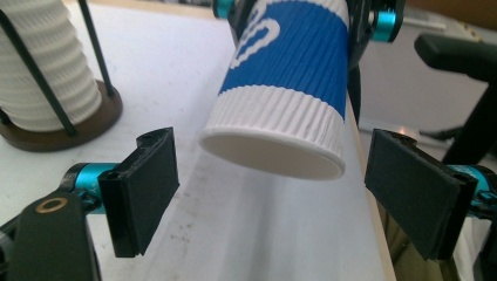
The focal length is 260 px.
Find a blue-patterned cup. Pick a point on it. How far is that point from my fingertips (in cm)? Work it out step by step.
Where the fingertips would meet: at (270, 157), depth ~ 11.4 cm
Blue-patterned cup: at (274, 125), depth ~ 9.7 cm
Ahead = object depth - fingertip depth = 9.7 - 11.4 = -1.7 cm
Right of the fingertips ~ 0.0 cm
Down from the fingertips ~ -1.3 cm
Total distance = sqrt(ahead**2 + right**2 + down**2) = sqrt((-1.7)**2 + 0.0**2 + (-1.3)**2) = 2.1 cm
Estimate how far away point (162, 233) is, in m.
0.19
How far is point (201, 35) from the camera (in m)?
0.43
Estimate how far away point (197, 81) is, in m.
0.33
